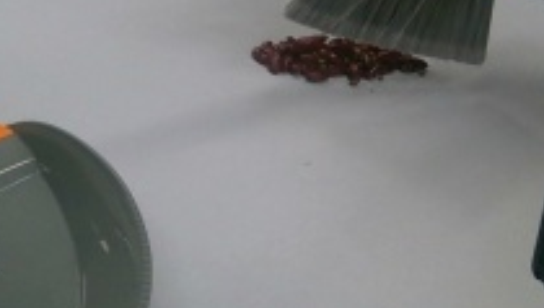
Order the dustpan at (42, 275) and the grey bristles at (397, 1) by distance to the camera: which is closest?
The dustpan
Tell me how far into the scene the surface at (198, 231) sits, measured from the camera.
Approx. 235 mm
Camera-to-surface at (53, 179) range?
Approx. 228 mm
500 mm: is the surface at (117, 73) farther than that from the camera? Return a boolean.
False
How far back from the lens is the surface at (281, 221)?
Approx. 254 mm
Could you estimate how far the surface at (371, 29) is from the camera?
Approx. 328 mm
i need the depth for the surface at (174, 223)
Approx. 236 mm
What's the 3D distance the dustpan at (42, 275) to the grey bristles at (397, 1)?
Approx. 241 mm
